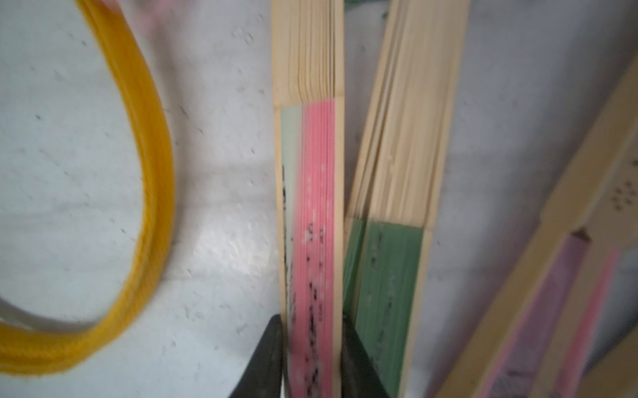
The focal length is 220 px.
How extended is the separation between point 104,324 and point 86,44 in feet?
0.356

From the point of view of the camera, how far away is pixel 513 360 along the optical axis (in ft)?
0.271

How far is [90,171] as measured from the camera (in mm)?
96

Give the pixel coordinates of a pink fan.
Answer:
[315, 206]

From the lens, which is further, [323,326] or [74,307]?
[74,307]

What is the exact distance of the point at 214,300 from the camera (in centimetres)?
10.0

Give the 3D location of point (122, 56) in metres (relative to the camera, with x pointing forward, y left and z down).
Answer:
(0.077, 0.065, -0.046)

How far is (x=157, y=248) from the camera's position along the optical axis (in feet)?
0.296

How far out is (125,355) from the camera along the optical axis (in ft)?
0.349

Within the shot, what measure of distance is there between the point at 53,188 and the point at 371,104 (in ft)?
0.456

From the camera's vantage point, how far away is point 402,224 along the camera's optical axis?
0.255ft

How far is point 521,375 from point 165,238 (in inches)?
5.81

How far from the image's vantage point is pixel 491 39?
7.7 cm

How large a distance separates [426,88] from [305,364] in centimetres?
9.5

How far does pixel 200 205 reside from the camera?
0.308 ft

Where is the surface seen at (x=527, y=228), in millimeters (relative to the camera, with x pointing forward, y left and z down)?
(83, -80, 10)

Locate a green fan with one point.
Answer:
(390, 268)

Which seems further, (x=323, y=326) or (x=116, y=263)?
(x=116, y=263)
